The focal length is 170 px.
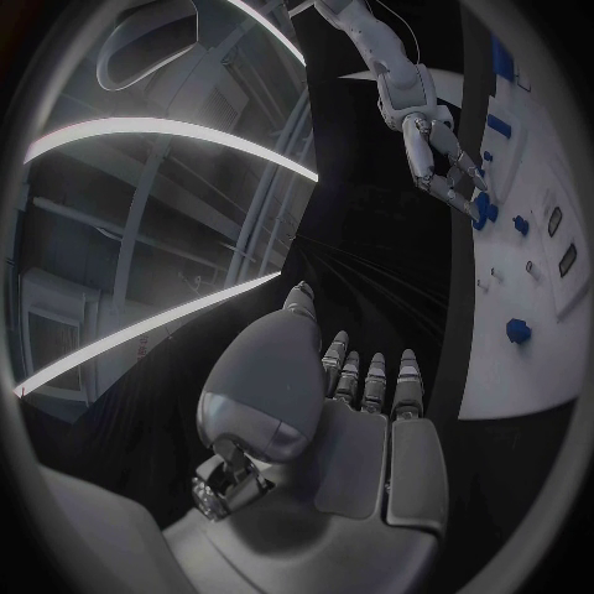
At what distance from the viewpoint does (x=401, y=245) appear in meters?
1.12

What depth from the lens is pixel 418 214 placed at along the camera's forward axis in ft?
3.52

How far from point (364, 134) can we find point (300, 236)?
0.97 metres

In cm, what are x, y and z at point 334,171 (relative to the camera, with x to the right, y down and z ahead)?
(36.3, -104.9, 154.1)

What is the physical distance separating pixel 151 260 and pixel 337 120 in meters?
2.55

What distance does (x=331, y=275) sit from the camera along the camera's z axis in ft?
4.23

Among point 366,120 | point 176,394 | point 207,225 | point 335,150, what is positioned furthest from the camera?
point 207,225

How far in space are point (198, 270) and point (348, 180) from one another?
221.6 cm

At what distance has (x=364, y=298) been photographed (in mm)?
1085

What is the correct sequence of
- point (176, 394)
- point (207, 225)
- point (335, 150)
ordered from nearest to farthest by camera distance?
1. point (176, 394)
2. point (335, 150)
3. point (207, 225)

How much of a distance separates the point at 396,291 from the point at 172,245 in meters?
2.60

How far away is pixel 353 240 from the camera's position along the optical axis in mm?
1334

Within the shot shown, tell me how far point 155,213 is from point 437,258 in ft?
9.65

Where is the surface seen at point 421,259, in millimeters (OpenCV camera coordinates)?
(877, -223, 1021)

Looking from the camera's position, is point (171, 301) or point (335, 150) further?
point (171, 301)

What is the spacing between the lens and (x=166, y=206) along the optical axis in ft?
5.41

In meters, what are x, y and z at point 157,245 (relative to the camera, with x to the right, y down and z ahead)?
(-1.883, -0.556, 1.734)

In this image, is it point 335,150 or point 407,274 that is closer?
point 407,274

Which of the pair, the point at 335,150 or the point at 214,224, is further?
the point at 214,224

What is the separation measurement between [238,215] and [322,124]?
1.63 meters

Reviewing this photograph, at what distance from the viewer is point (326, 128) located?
129.7 centimetres

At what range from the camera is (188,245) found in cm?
204.1

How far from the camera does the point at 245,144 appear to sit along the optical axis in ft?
4.60
